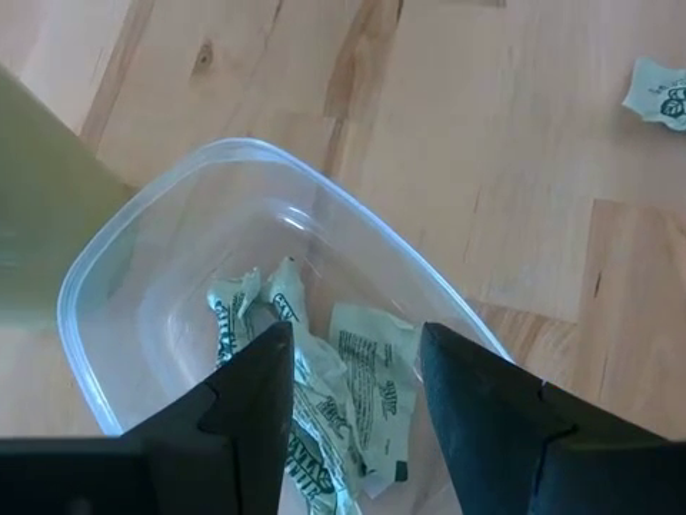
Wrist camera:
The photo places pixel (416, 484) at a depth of 6.2 inches.
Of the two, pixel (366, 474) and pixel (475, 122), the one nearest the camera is pixel (366, 474).
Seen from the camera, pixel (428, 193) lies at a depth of 7.2 inches.
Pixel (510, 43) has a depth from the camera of 7.7 inches.
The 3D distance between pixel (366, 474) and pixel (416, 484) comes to 0.7 inches.
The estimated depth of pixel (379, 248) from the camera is 7.0 inches.
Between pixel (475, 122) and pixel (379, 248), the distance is 2.5 inches.
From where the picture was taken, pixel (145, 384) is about 6.7 inches away.
